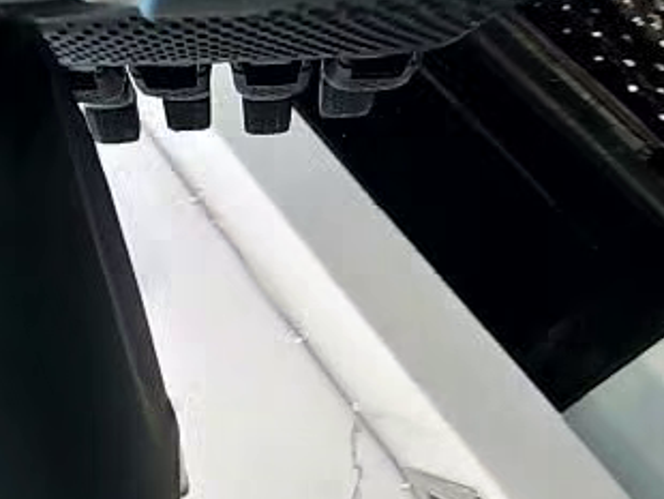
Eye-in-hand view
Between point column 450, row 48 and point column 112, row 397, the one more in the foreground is point column 112, row 397.
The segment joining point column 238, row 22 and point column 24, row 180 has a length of 4.2 centimetres.
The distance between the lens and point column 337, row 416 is 48.7 centimetres.
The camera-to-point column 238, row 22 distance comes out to 8.3 centimetres.
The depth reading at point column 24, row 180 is 5.1 centimetres.
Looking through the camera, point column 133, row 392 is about 6.4 centimetres away.
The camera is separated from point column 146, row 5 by 5.8 centimetres.
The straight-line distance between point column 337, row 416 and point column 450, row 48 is 26.6 centimetres.
